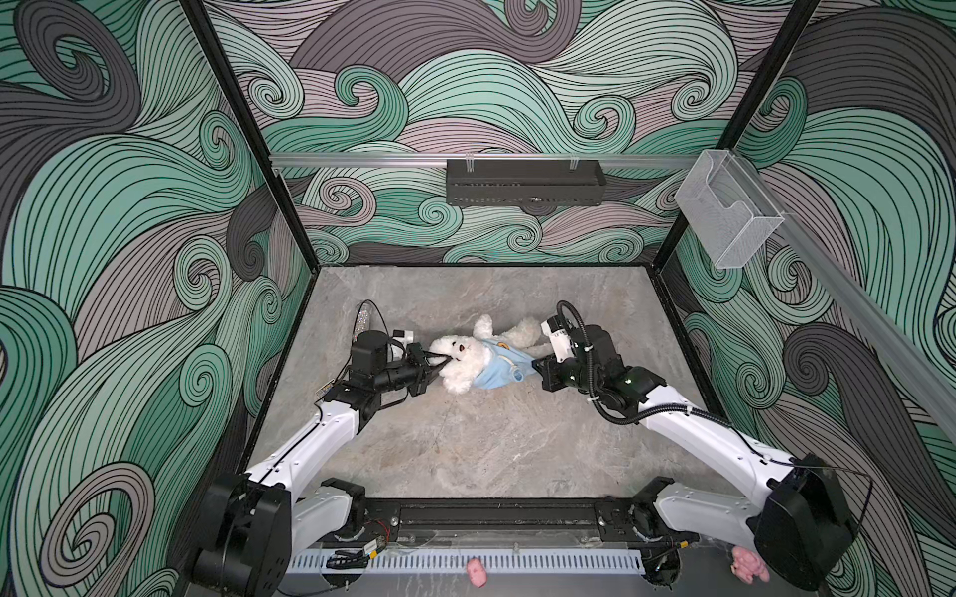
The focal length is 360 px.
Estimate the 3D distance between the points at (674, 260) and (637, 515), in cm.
81.7
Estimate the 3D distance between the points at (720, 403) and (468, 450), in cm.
69.2
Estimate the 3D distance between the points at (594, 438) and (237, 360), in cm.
88.0
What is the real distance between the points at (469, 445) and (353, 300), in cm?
57.6
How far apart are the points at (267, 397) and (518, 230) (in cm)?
88.0
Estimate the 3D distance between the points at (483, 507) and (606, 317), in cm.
63.3
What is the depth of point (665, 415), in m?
0.523
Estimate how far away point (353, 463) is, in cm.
82.5
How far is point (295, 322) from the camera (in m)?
1.138
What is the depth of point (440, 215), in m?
1.138
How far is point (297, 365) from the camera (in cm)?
98.9
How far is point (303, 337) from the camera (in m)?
1.053
